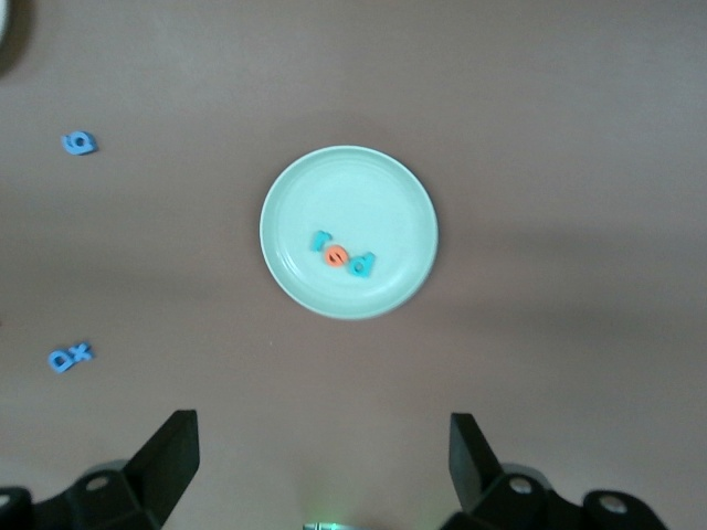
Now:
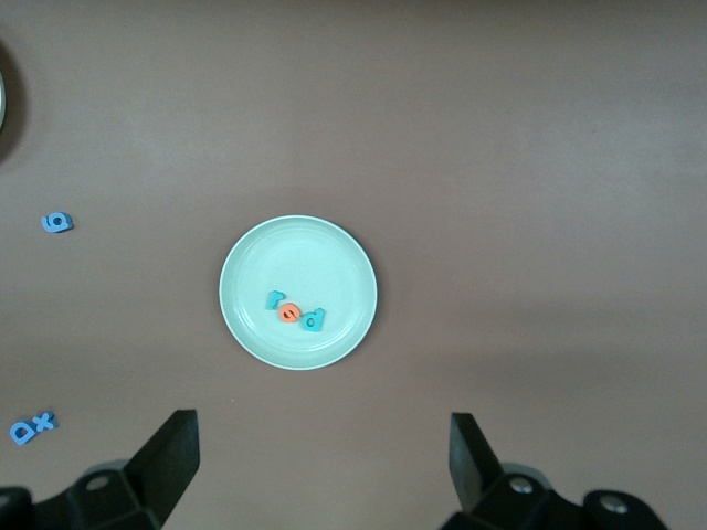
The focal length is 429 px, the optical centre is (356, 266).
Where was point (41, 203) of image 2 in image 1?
[60, 120]
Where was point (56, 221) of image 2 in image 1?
[79, 141]
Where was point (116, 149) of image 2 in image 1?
[141, 58]
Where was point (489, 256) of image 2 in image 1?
[569, 204]
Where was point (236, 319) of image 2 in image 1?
[278, 260]
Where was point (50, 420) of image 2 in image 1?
[87, 350]
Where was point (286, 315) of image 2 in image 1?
[332, 258]
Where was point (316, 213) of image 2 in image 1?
[372, 144]
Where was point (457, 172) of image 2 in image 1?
[544, 101]
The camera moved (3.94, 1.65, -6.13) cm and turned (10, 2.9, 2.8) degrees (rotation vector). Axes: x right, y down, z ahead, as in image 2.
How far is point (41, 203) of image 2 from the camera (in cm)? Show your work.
Match in image 1: (60, 120)
Lens distortion: small
Corrected for the turn = (60, 120) rotated by (-10, -2.9, -2.8) degrees = (35, 211)
Disparity in y = 211 − 203 = 8 px, too small to triangulate
Depth ≈ 55.4 cm
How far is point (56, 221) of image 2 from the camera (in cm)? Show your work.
Match in image 1: (79, 141)
Lens distortion: small
Corrected for the turn = (79, 141) rotated by (-10, -2.9, -2.8) degrees = (53, 230)
Disparity in y = 230 − 221 = 9 px, too small to triangulate
Depth ≈ 55.4 cm
